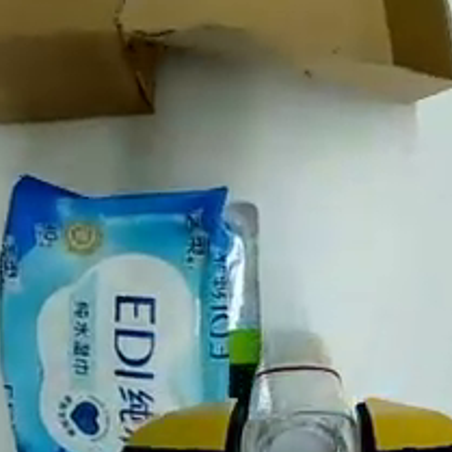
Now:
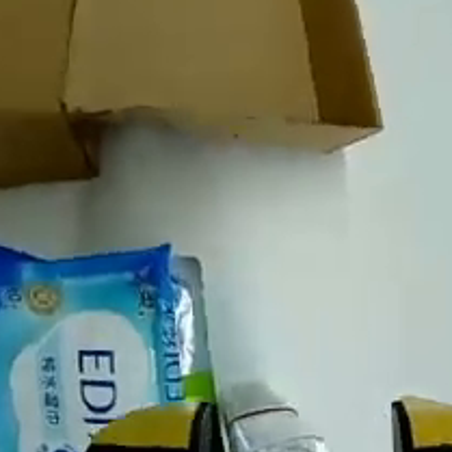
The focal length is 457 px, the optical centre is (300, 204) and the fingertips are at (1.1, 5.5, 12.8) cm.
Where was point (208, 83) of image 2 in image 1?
[279, 14]
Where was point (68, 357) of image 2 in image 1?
[104, 303]
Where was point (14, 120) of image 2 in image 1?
[61, 41]
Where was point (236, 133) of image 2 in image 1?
[307, 68]
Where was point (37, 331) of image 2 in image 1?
[73, 273]
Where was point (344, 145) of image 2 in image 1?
[418, 99]
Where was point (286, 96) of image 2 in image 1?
[359, 35]
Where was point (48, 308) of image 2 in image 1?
[87, 248]
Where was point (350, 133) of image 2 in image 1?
[426, 84]
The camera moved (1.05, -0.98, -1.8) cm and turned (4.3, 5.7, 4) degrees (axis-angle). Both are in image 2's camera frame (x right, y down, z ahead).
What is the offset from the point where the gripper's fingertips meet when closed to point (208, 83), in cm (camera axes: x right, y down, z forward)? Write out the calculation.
Same point in image 1: (279, 14)
Lens distortion: too large to triangulate
Estimated depth ~ 21.7 cm
Right of the camera ~ -4.6 cm
Down from the camera ~ -6.0 cm
Offset = (right, down, depth) - fingertips = (-4.6, -6.0, 21.7) - (1.1, 5.5, 12.8) = (-5.7, -11.5, 8.9) cm
Is that point where the fingertips would close? no
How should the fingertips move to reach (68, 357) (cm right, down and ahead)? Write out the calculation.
Same point in image 1: (104, 303)
Lens distortion: too large to triangulate
Estimated depth ~ 18.5 cm
Right of the camera ~ -10.9 cm
Down from the camera ~ 7.2 cm
Offset = (right, down, depth) - fingertips = (-10.9, 7.2, 18.5) - (1.1, 5.5, 12.8) = (-12.0, 1.7, 5.7) cm
Is that point where the fingertips would close? no
